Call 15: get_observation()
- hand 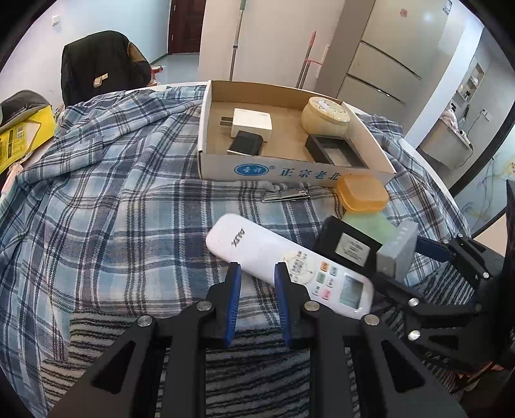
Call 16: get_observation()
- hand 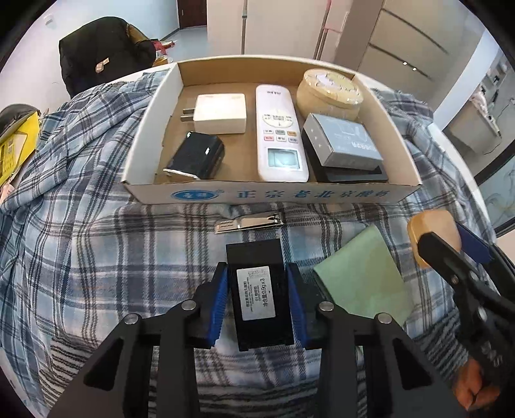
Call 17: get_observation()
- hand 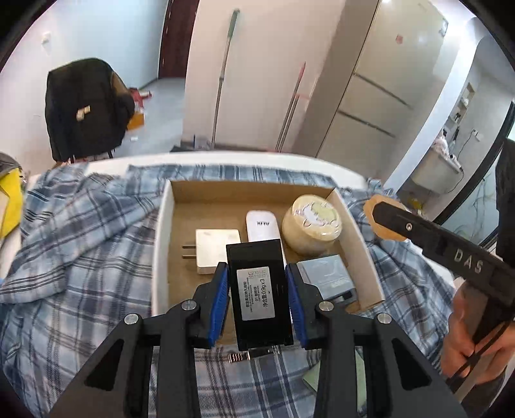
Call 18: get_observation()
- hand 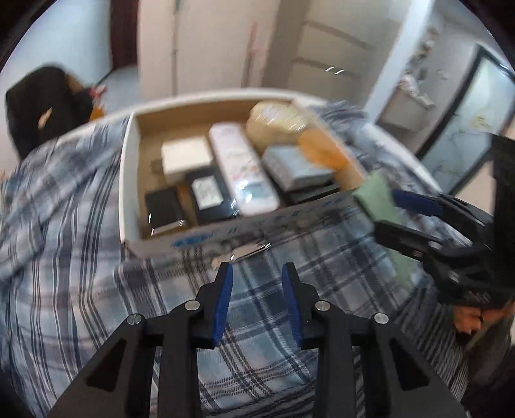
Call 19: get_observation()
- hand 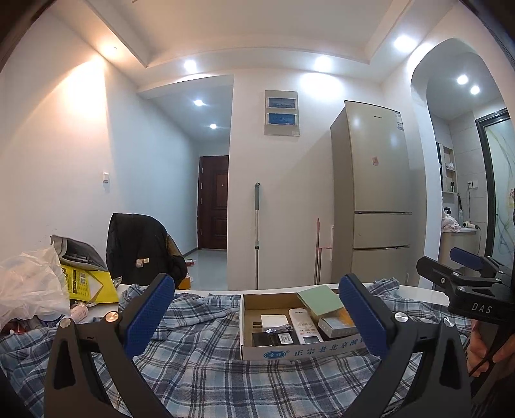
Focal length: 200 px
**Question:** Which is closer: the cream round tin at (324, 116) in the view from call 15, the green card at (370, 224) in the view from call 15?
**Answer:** the green card

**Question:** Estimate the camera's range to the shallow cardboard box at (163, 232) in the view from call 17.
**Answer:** 18.7 cm

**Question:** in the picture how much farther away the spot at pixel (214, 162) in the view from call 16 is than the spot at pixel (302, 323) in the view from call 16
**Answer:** 6.9 cm

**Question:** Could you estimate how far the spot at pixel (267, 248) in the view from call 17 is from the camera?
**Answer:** 12.0 cm

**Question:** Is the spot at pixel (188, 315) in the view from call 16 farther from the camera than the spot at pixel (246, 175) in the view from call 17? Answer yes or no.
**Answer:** no

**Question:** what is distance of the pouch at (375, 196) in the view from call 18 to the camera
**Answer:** 14.1 cm

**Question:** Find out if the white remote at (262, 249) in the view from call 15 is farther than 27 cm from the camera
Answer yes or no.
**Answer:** no

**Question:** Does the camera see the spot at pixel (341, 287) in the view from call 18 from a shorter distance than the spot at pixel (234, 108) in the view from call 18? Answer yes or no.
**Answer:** yes

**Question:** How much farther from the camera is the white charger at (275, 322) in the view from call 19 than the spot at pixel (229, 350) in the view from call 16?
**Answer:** 21.7 cm

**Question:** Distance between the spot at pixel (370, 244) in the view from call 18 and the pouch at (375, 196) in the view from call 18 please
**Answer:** 7.9 cm

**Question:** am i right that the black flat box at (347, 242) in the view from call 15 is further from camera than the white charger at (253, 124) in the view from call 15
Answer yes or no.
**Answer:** no

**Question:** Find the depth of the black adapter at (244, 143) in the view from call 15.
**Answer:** 18.4 cm

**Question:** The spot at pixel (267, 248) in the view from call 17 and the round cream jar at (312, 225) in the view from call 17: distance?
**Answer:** 11.5 cm

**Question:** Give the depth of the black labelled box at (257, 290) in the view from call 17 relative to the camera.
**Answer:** 11.0 cm

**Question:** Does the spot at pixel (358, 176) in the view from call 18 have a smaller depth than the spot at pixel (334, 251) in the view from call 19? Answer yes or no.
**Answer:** yes

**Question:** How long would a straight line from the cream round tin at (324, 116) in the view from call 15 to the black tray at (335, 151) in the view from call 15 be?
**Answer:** 5.3 cm

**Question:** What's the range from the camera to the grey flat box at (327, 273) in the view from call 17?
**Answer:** 19.6 cm

